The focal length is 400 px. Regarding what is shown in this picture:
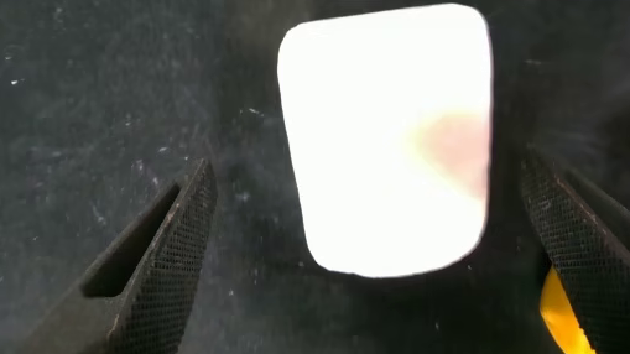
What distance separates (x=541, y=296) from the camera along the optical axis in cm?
16.4

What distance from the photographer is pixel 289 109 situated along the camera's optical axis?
0.423 feet

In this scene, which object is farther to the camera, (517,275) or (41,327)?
(517,275)

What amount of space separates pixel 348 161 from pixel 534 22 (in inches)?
2.88

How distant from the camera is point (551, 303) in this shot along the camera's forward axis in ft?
0.488

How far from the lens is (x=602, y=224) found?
0.084 m

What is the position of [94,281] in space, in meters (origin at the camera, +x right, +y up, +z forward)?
(-0.042, -0.020, 0.079)

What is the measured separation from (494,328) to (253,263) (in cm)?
10.8

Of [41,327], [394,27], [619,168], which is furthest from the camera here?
[619,168]

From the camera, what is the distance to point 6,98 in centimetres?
13.1

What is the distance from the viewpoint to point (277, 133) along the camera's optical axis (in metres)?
0.136

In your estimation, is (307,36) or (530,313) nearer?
(307,36)

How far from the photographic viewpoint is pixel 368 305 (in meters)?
0.165

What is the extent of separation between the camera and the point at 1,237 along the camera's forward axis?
0.492 ft

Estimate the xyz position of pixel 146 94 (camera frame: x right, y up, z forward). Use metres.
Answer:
(-0.054, 0.026, 0.130)

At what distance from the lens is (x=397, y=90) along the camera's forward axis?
0.120m

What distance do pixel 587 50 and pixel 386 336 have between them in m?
0.133

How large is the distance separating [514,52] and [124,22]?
121 millimetres

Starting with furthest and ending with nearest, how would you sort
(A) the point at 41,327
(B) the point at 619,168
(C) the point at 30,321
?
1. (C) the point at 30,321
2. (B) the point at 619,168
3. (A) the point at 41,327

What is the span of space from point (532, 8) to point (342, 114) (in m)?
0.068

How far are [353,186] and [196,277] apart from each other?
0.056m

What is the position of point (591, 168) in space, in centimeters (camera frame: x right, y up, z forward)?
(10.3, 0.3, 14.2)

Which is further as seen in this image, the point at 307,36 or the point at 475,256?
the point at 475,256
